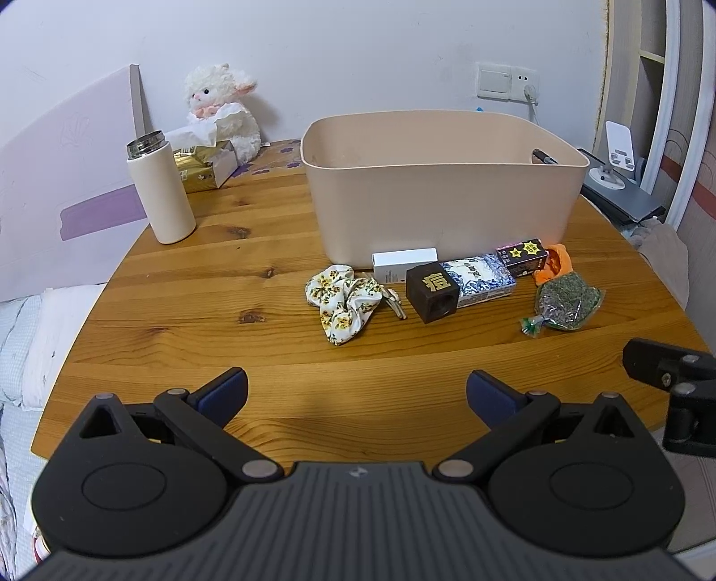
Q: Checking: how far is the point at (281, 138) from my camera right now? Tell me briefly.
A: Looking through the camera, the point at (281, 138) is about 70.6 centimeters away.
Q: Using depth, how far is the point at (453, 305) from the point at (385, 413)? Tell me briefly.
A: Between the point at (453, 305) and the point at (385, 413), the distance is 11.3 centimeters.
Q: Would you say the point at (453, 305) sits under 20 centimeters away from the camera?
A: no
